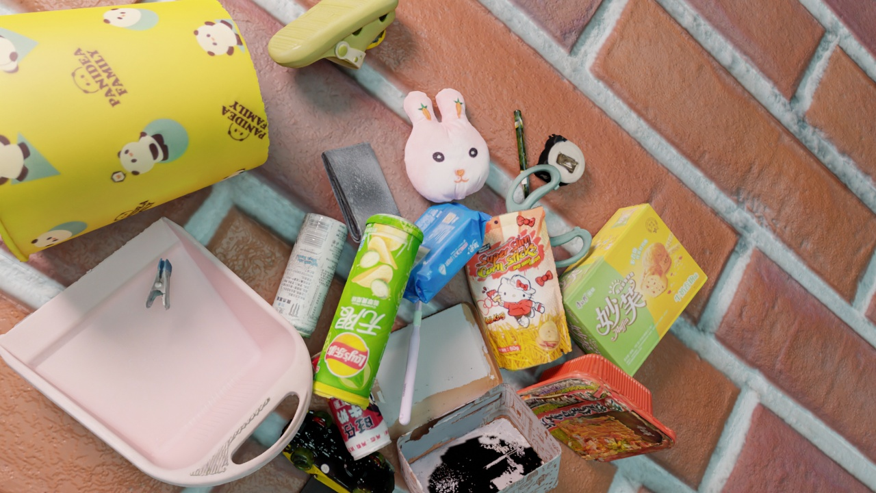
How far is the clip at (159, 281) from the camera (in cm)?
67.7
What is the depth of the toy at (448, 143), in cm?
84.8
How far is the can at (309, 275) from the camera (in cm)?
76.8
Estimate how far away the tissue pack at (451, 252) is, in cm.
81.0
